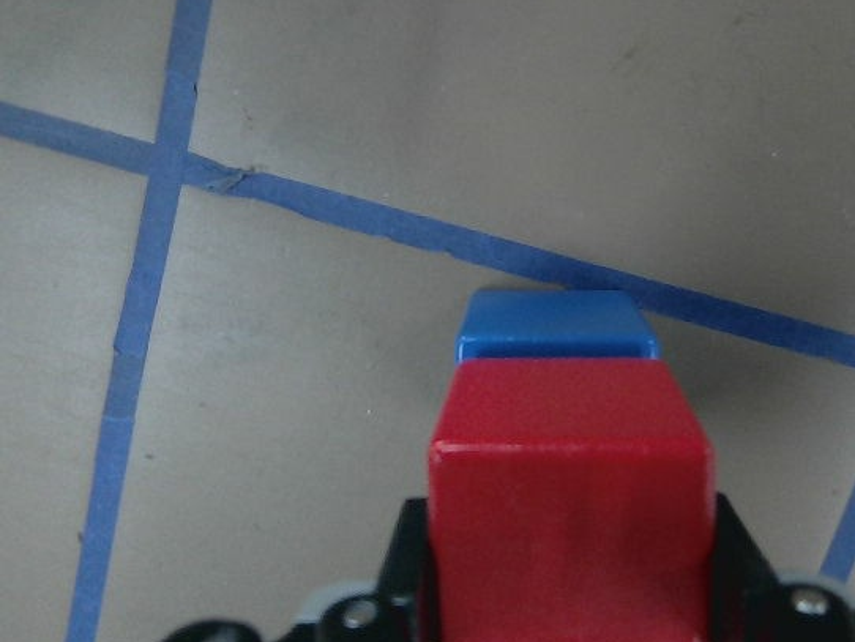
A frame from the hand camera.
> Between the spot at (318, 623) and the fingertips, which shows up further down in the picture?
The spot at (318, 623) is further down in the picture.
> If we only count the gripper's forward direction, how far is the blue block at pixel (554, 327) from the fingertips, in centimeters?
Still 3.1 cm.
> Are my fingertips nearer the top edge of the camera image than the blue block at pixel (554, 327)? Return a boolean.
False.
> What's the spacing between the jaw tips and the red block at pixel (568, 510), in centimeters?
The red block at pixel (568, 510) is 3.3 cm away.
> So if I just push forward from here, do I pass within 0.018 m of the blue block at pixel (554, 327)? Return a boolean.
false
